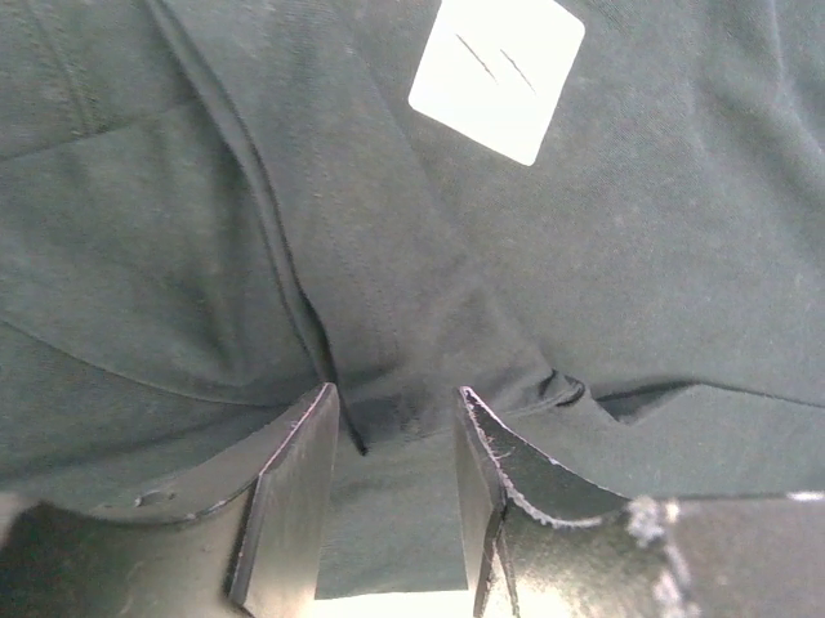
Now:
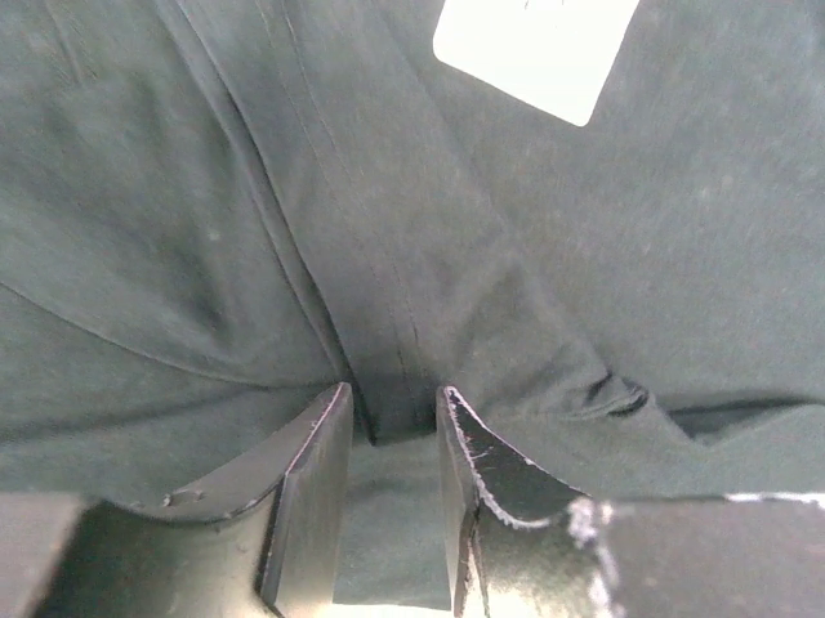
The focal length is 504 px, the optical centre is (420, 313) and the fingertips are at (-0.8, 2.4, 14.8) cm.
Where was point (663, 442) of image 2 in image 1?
[596, 425]
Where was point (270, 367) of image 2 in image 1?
[267, 388]
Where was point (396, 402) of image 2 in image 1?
[380, 410]
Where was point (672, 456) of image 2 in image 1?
[598, 436]
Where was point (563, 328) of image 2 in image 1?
[518, 337]
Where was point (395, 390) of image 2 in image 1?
[379, 401]
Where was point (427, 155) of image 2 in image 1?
[406, 194]
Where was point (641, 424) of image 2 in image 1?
[580, 412]
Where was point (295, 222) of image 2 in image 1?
[298, 255]
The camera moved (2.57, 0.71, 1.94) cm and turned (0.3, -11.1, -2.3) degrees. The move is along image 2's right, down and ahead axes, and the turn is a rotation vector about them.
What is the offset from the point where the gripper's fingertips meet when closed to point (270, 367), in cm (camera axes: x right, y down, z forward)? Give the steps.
In image 1: (267, 388)
Lens distortion: small
Corrected for the turn = (267, 388) rotated by (-0.3, 11.1, 2.3) degrees = (366, 384)
Disparity in x = 366 - 270 = 96 px
Pixels from centre = 366 - 420 = -54 px
Depth = (focal length × move right - pixels from centre × move ahead) / disparity = (504 × 2.57 - (-54) × 1.94) / 96 = (1295.28 - (-104.76)) / 96 = 1400.04 / 96 = 14.6 cm
Right of the camera = (x - centre x) × depth / focal length = (270 - 420) × 14.6 / 504 = -4.3 cm
Down from the camera = (y - centre y) × depth / focal length = (367 - 313) × 14.6 / 504 = 1.6 cm
Offset = (right, down, depth) - fingertips = (-4.3, 1.6, 14.6) - (-0.8, 2.4, 14.8) = (-3.5, -0.8, -0.2) cm
Is that point where the fingertips would close? maybe
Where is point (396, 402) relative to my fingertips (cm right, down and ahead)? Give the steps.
In image 1: (380, 410)
Lens distortion: small
Corrected for the turn = (380, 410) rotated by (-0.3, 11.1, 2.3) degrees = (474, 413)
Disparity in x = 474 - 396 = 78 px
Pixels from centre = 474 - 420 = 54 px
Depth = (focal length × move right - pixels from centre × move ahead) / disparity = (504 × 2.57 - 54 × 1.94) / 78 = (1295.28 - 104.76) / 78 = 1190.52 / 78 = 15.3 cm
Right of the camera = (x - centre x) × depth / focal length = (396 - 420) × 15.3 / 504 = -0.7 cm
Down from the camera = (y - centre y) × depth / focal length = (402 - 313) × 15.3 / 504 = 2.7 cm
Offset = (right, down, depth) - fingertips = (-0.7, 2.7, 15.3) - (-0.8, 2.4, 14.8) = (0.1, 0.3, 0.5) cm
Is that point where the fingertips would close? yes
